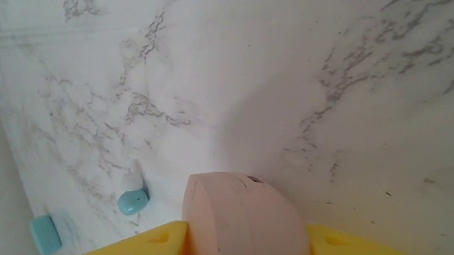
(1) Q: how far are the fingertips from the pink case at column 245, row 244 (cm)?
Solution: 2.2
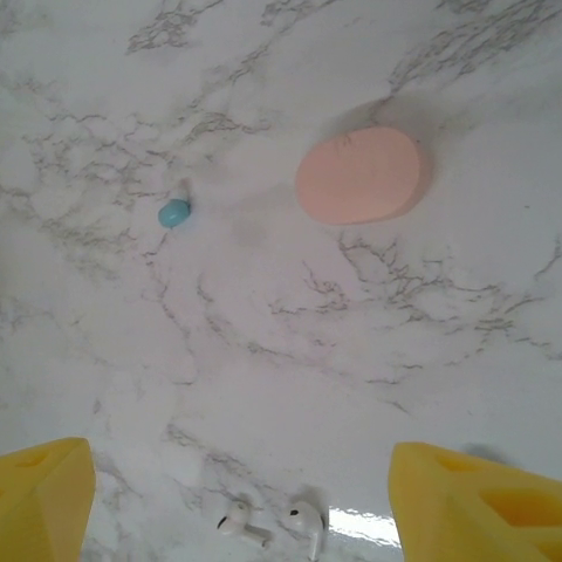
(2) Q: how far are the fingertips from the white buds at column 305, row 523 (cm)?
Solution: 18.0
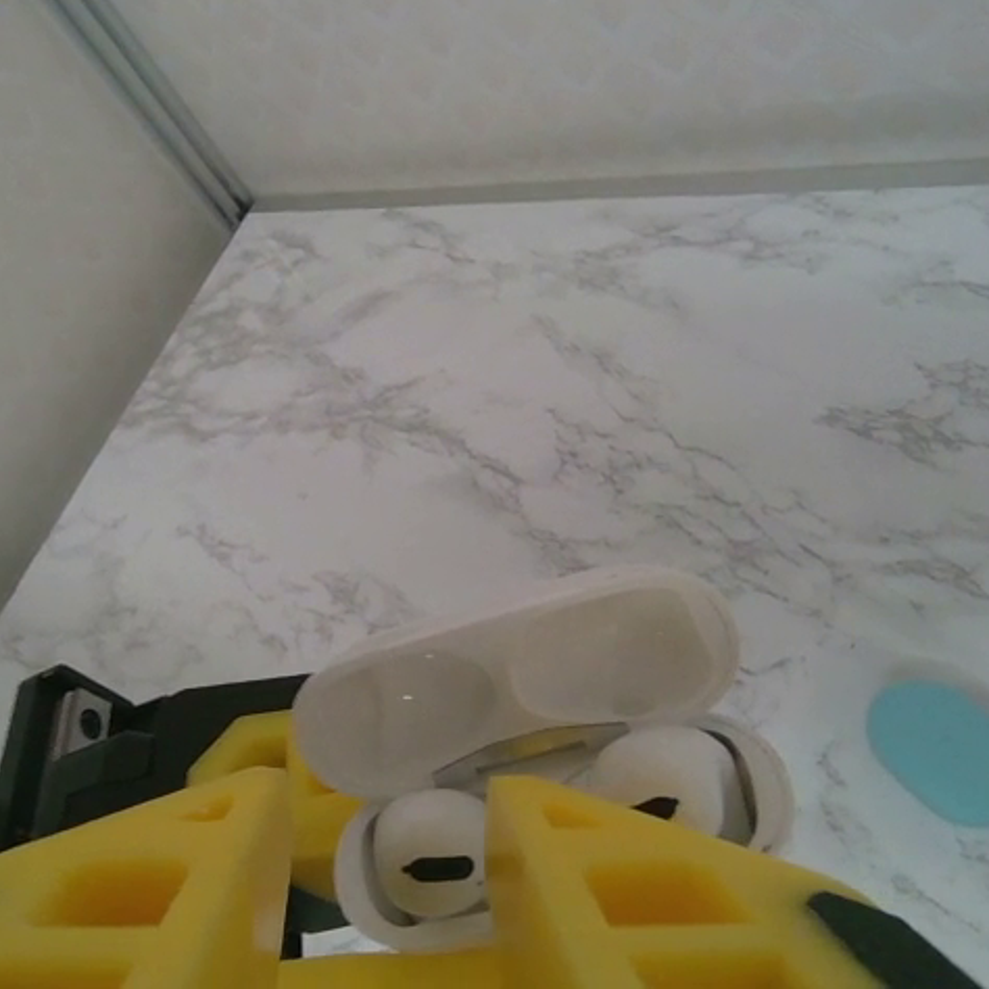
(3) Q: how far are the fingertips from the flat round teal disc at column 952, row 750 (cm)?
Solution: 32.4
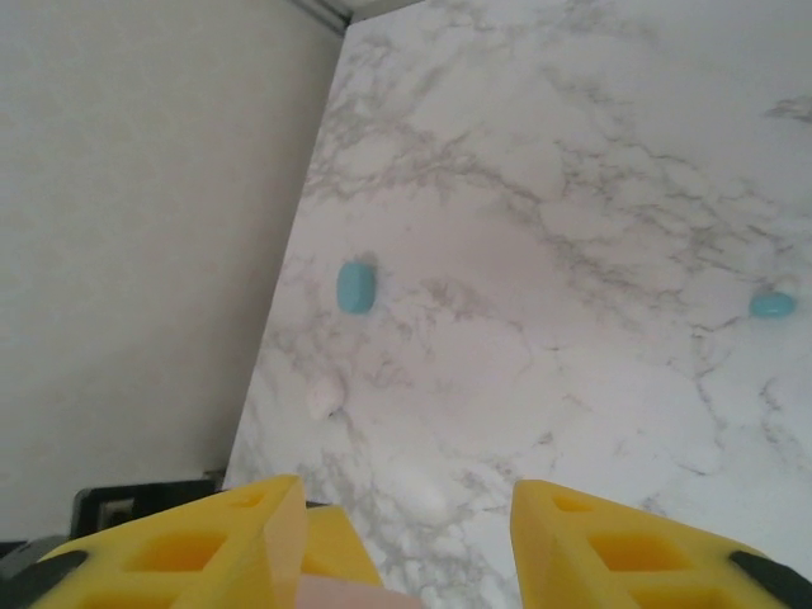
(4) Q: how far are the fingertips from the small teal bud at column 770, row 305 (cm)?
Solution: 29.5
